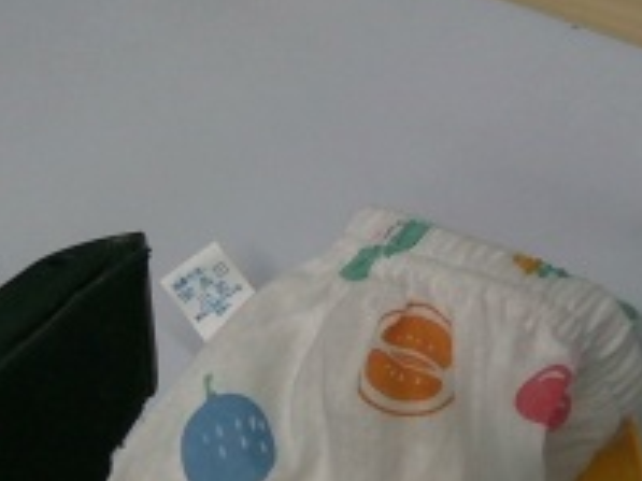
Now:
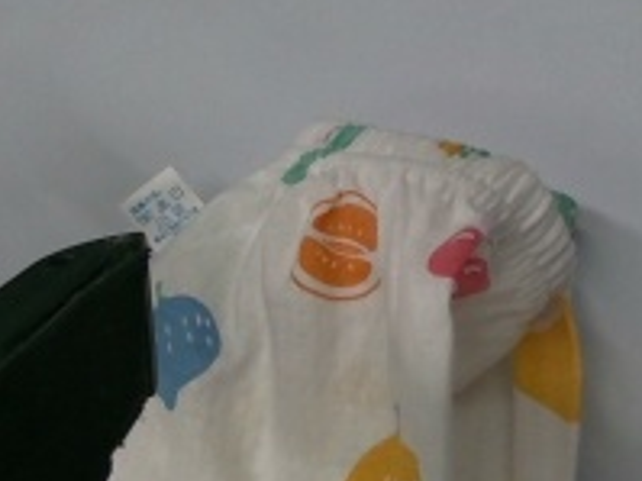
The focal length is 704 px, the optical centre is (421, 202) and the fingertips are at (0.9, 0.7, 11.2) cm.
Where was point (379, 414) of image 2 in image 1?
out of view
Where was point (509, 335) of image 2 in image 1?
[581, 462]
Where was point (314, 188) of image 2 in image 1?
[380, 292]
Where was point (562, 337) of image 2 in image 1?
[631, 463]
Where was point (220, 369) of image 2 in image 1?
[276, 480]
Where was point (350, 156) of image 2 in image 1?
[417, 261]
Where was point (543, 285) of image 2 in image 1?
[617, 413]
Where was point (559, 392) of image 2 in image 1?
out of view
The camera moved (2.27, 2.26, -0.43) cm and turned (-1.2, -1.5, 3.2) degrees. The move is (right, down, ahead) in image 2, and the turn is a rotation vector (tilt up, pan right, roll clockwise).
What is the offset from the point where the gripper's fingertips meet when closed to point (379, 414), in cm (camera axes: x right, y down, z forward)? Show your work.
In image 1: out of view, so can't triangulate
Estimated depth: about 15.7 cm
Right of the camera = (x - centre x) * depth / focal length = (379 - 421) * 15.7 / 704 = -0.9 cm
Down from the camera = (y - centre y) * depth / focal length = (414 - 202) * 15.7 / 704 = 4.7 cm
Offset = (right, down, depth) - fingertips = (-0.9, 4.7, 15.7) - (0.9, 0.7, 11.2) = (-1.8, 4.0, 4.5) cm
Between the fingers? no
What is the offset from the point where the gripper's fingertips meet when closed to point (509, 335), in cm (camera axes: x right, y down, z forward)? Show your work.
In image 1: (581, 462)
Lens distortion: small
With the camera's turn undone = (581, 462) rotated by (1.2, 1.5, -3.2) degrees = (613, 437)
Parallax in x = 613 - 509 = 104 px
Pixels from centre = 613 - 421 = 192 px
Depth = (focal length * move right - pixels from centre * move ahead) / parallax = (704 * 2.27 - 192 * (-0.43)) / 104 = (1598.08 - (-82.56)) / 104 = 1680.64 / 104 = 16.2 cm
Right of the camera = (x - centre x) * depth / focal length = (509 - 421) * 16.2 / 704 = 2.0 cm
Down from the camera = (y - centre y) * depth / focal length = (335 - 202) * 16.2 / 704 = 3.1 cm
Offset = (right, down, depth) - fingertips = (2.0, 3.1, 16.2) - (0.9, 0.7, 11.2) = (1.1, 2.4, 5.0) cm
Between the fingers? no
